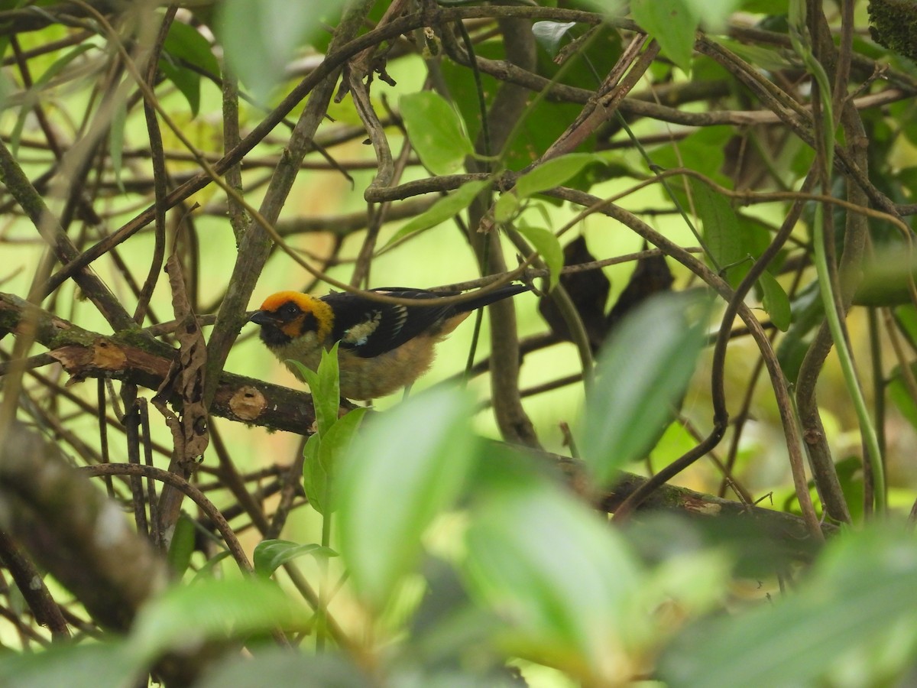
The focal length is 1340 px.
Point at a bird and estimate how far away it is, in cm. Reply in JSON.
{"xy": [367, 333], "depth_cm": 64.7}
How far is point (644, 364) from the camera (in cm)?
30.2
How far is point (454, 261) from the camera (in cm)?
79.1
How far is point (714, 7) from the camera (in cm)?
29.1
